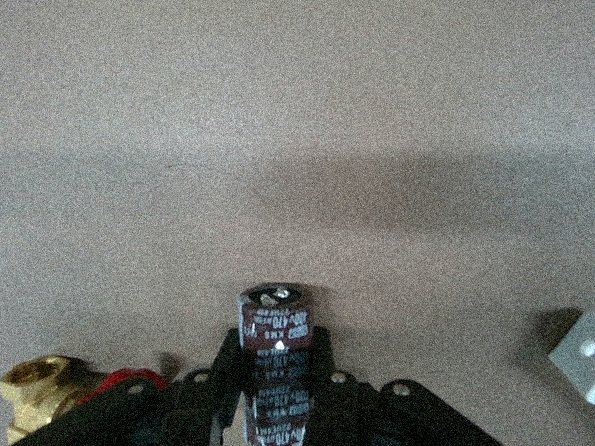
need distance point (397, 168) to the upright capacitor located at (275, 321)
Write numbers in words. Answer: Seven centimetres
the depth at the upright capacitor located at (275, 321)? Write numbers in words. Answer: Thirteen centimetres
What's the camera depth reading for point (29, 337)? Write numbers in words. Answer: Eighteen centimetres
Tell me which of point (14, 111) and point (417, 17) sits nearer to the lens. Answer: Point (417, 17)
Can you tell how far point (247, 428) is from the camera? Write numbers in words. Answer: Fourteen centimetres
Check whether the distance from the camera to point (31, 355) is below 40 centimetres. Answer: Yep
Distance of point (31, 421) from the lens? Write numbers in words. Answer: Sixteen centimetres
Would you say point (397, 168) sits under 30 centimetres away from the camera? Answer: Yep
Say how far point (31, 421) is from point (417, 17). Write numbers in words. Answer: Twenty-three centimetres
